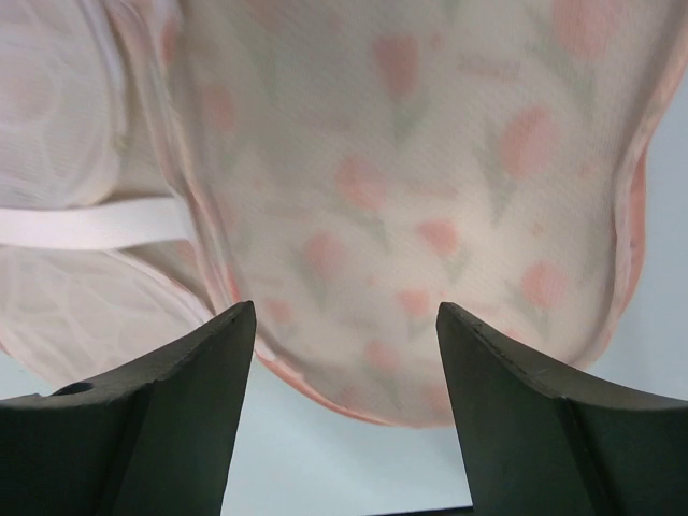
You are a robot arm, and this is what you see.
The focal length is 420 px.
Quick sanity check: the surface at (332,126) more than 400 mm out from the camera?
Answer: No
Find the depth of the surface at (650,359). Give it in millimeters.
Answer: 245 mm
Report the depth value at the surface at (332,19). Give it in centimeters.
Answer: 16.1 cm
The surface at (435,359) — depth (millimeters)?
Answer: 262 mm
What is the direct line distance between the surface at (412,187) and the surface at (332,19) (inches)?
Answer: 2.9 in
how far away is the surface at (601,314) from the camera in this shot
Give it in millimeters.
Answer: 226 mm
